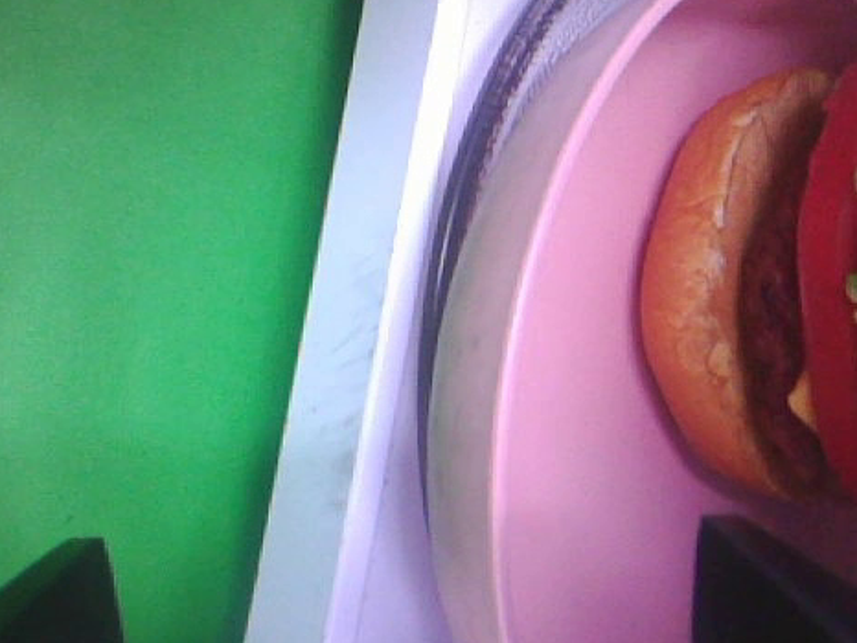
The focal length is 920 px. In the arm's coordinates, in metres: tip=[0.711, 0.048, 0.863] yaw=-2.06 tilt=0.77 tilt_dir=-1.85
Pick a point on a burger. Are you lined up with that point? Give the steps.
Burger: at (811, 280)
Where the gripper would land if it went straight down: (63, 433)
Gap right in the picture: about 0.099 m
Gap up in the picture: about 0.033 m
Picture right, in the arm's axes = (cos(yaw), sin(yaw)) = (cos(-2.06), sin(-2.06)) = (-0.470, -0.883)
Picture up, in the arm's axes = (-sin(yaw), cos(yaw)) = (0.883, -0.470)
Move = gap right * picture right + gap up * picture up = 0.099 * (-0.470, -0.883) + 0.033 * (0.883, -0.470) = (-0.017, -0.103) m
Goal = tip + move = (0.711, 0.048) + (-0.017, -0.103) = (0.694, -0.055) m
Length of the move = sqrt((-0.017)^2 + (-0.103)^2) = 0.104 m
Lined up (within 0.02 m)? 0.104 >= 0.02, so no
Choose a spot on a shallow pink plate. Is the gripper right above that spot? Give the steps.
Shallow pink plate: at (571, 500)
Where the gripper would land if it went straight down: (63, 433)
Gap right in the picture: about 0.090 m
Gap up in the picture: about -0.021 m
Picture right, in the arm's axes = (cos(yaw), sin(yaw)) = (cos(-2.06), sin(-2.06)) = (-0.470, -0.883)
Picture up, in the arm's axes = (-sin(yaw), cos(yaw)) = (0.883, -0.470)
Move = gap right * picture right + gap up * picture up = 0.090 * (-0.470, -0.883) + (-0.021) * (0.883, -0.470) = (-0.061, -0.070) m
Goal = tip + move = (0.711, 0.048) + (-0.061, -0.070) = (0.650, -0.022) m
Length of the move = sqrt((-0.061)^2 + (-0.070)^2) = 0.093 m
Lined up (within 0.02 m)? 0.093 >= 0.02, so no
